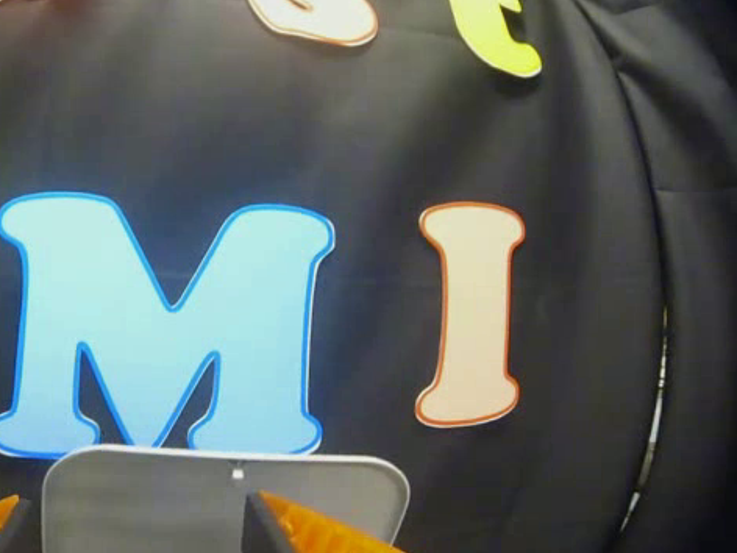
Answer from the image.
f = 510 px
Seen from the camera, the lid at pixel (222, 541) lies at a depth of 20.2 centimeters.
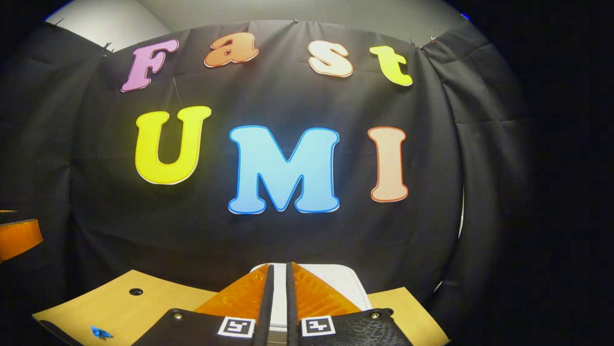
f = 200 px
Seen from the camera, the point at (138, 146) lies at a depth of 45.0 centimeters.
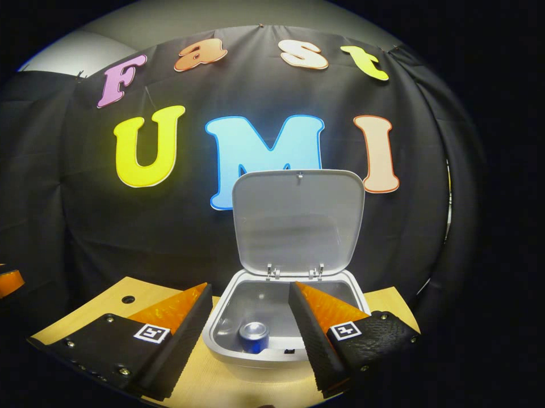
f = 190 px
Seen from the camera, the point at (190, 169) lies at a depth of 45.7 centimeters.
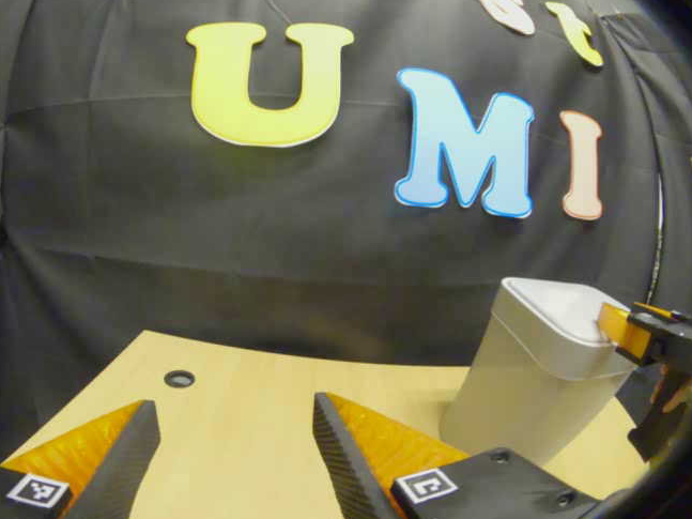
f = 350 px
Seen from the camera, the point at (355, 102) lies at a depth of 66.7 centimeters.
